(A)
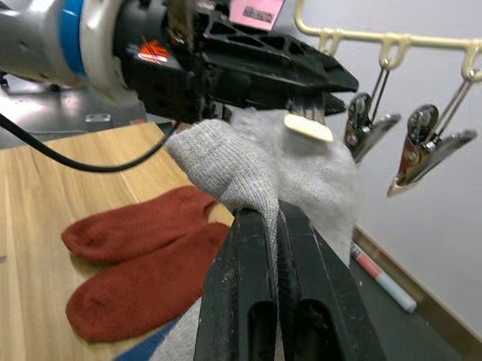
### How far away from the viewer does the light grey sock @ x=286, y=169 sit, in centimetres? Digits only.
11.7

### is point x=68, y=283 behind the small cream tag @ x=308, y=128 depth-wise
Yes

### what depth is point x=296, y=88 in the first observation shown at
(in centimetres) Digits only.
13.4

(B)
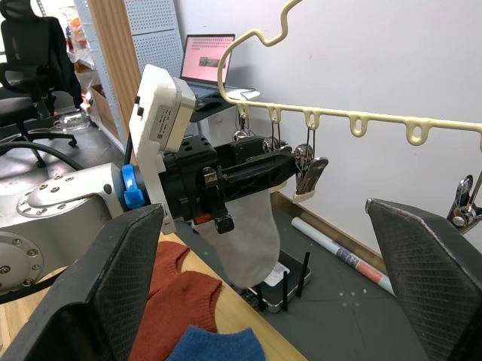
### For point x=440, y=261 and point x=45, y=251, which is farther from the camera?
point x=45, y=251

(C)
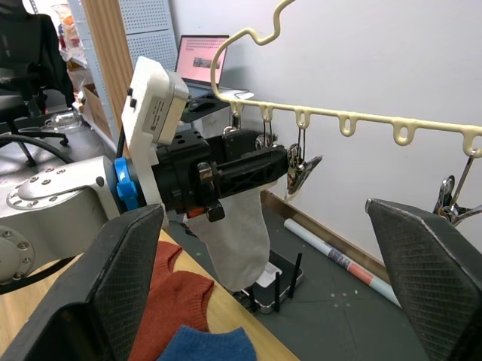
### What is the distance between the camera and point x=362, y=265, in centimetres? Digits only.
107.9

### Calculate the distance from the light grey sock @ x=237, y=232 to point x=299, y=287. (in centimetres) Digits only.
85.3

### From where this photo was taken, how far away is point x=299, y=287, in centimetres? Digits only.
104.2

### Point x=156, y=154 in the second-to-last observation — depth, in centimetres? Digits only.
18.1

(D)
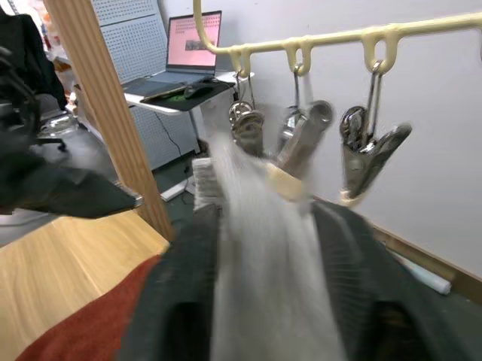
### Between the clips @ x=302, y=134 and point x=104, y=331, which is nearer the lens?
clips @ x=302, y=134

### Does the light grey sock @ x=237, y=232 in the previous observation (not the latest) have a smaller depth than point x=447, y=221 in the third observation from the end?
No

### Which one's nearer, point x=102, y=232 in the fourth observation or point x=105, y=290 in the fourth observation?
point x=105, y=290 in the fourth observation

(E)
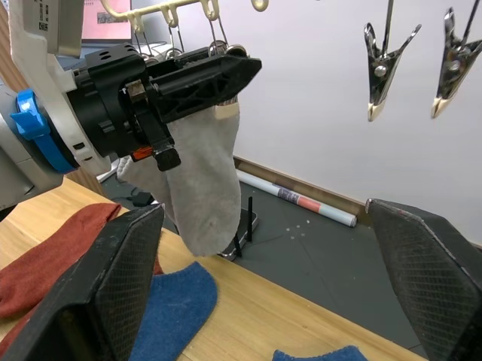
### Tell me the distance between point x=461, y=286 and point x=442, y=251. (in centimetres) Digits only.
0.8

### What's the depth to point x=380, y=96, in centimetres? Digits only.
19.5

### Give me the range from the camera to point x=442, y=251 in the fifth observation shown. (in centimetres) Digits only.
6.6

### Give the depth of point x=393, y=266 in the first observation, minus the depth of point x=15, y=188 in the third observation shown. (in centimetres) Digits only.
85.4

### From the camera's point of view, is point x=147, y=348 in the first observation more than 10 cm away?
Yes

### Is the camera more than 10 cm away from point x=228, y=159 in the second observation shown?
Yes

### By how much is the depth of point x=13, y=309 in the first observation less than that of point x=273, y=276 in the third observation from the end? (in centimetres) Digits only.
76.8

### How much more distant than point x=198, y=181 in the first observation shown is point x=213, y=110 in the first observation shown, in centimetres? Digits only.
4.9

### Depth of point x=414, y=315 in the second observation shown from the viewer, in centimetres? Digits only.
7.7

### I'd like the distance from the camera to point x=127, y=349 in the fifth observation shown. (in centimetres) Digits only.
7.2

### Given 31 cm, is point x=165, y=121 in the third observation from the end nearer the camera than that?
Yes

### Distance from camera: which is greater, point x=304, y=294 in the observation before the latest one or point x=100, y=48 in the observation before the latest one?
point x=100, y=48 in the observation before the latest one

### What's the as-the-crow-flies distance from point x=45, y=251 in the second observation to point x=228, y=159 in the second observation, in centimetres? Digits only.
13.9

